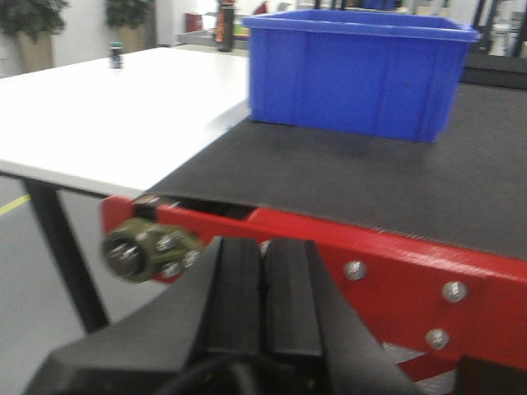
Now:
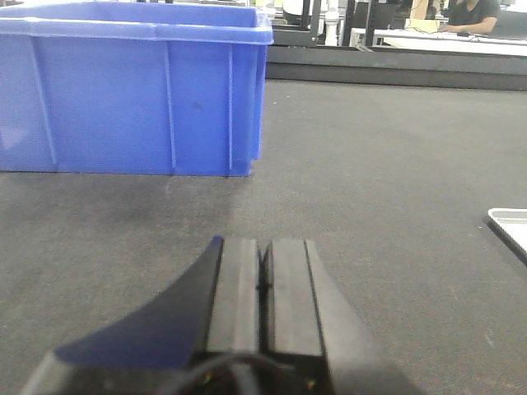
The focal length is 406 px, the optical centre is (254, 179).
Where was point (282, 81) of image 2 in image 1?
hidden
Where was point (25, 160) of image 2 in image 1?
[277, 116]
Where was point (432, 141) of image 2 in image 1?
out of view
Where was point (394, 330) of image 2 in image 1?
out of view
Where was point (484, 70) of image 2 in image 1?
out of view
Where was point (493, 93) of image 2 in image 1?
out of view
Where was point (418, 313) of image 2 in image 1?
out of view
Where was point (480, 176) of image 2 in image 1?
out of view
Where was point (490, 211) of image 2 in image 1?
out of view
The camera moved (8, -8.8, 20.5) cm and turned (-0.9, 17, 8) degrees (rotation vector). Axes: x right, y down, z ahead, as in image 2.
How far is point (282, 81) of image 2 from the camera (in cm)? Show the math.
Match in image 1: hidden, so can't triangulate
Estimated depth ~ 102.1 cm
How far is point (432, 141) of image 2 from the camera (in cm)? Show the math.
Match in image 1: out of view, so can't triangulate
Estimated depth ~ 66.0 cm
